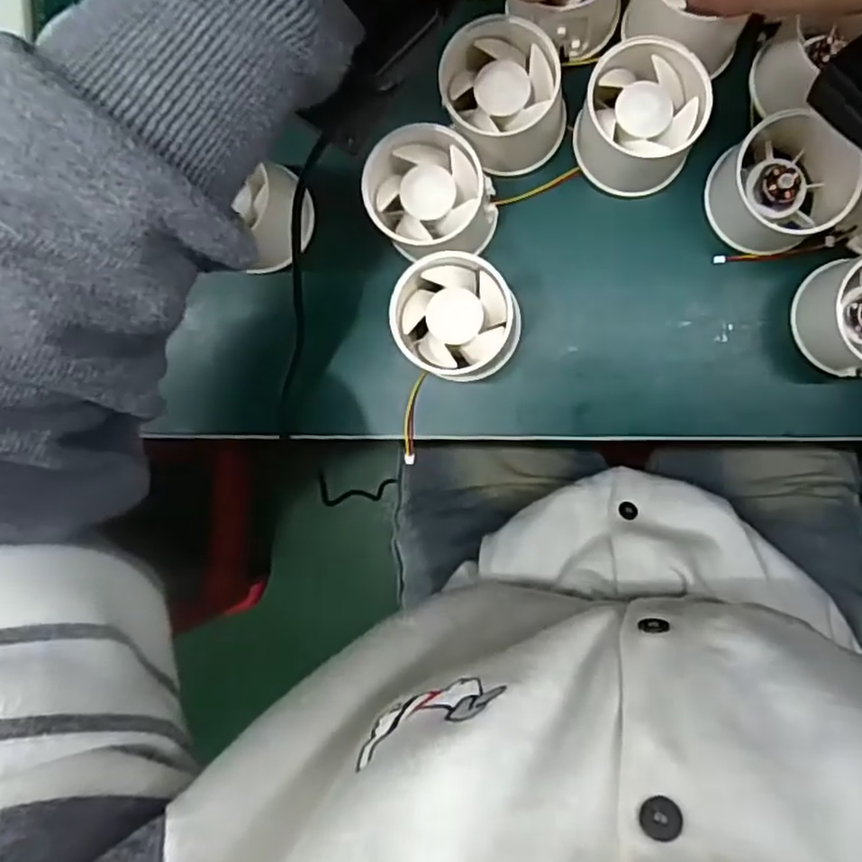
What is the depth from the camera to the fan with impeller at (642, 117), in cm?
30.7
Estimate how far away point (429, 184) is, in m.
0.288
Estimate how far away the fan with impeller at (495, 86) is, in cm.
31.1
